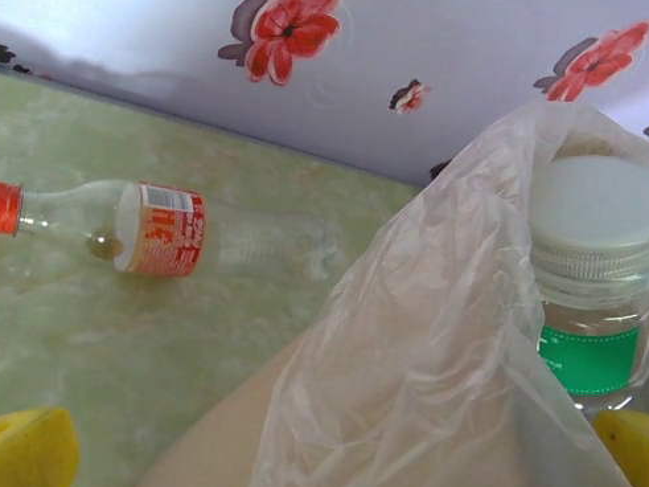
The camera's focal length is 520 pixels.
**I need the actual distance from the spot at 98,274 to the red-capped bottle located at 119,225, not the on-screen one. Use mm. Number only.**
40

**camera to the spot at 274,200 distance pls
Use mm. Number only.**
488

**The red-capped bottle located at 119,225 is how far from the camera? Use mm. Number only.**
345

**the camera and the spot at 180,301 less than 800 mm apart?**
yes

